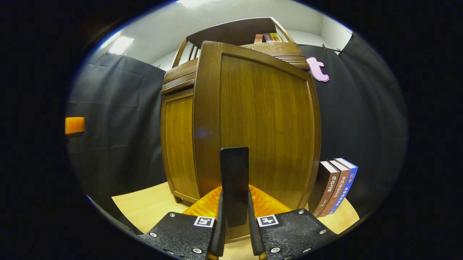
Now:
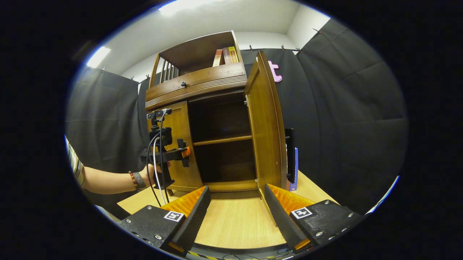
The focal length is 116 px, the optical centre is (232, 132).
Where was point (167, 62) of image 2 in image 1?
[196, 47]
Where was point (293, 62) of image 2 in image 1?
[337, 62]
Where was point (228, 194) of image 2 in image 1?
hidden
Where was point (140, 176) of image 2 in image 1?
moved
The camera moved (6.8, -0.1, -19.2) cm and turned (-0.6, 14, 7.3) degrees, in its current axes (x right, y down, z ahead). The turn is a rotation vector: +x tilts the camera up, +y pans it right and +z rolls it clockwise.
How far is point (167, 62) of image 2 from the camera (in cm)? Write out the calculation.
Same point in image 1: (196, 47)
Lens distortion: too large to triangulate
Depth ≈ 70.8 cm
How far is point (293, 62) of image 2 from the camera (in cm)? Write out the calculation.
Same point in image 1: (337, 62)
Lens distortion: too large to triangulate
Depth ≈ 85.8 cm
